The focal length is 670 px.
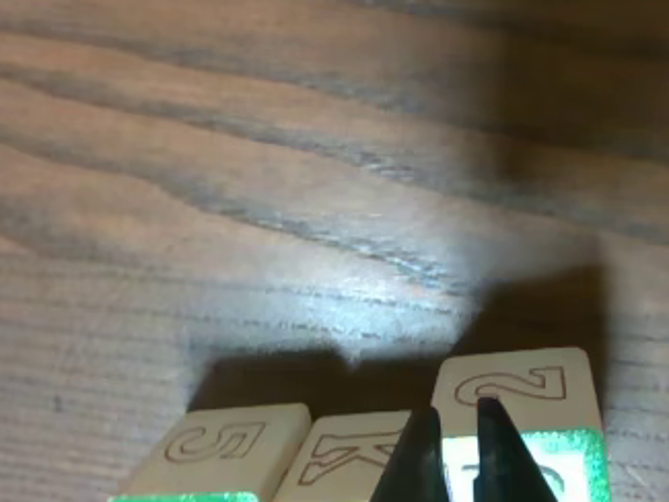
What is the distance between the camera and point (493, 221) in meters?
0.128

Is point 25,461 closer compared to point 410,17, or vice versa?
point 410,17

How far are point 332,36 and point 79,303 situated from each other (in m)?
0.083

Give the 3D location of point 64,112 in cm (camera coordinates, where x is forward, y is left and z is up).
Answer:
(14.6, 5.5, 2.9)

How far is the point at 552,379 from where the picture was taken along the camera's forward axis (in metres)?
0.121

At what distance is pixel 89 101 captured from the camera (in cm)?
14.4

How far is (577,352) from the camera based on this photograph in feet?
0.420

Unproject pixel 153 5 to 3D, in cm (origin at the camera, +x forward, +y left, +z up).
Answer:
(13.4, 3.5, 4.8)

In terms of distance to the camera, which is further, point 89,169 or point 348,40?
point 89,169

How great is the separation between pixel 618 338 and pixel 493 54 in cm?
6.1

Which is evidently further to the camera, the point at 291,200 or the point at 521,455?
the point at 291,200

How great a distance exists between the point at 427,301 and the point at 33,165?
0.088 meters

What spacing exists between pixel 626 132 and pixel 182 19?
0.288ft

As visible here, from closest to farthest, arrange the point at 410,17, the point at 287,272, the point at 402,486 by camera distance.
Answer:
the point at 402,486 < the point at 410,17 < the point at 287,272

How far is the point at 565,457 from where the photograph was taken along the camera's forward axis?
107 mm

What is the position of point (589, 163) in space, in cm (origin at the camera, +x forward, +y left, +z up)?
(11.9, -4.8, 1.6)

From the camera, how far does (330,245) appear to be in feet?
0.454

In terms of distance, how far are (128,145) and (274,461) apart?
0.070 metres

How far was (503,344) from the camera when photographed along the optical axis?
13.5 centimetres

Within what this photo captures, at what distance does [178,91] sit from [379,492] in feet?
0.310

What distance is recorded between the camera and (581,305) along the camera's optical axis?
12.8cm

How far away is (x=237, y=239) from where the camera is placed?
0.144 m

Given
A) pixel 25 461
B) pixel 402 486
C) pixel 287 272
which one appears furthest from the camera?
pixel 25 461
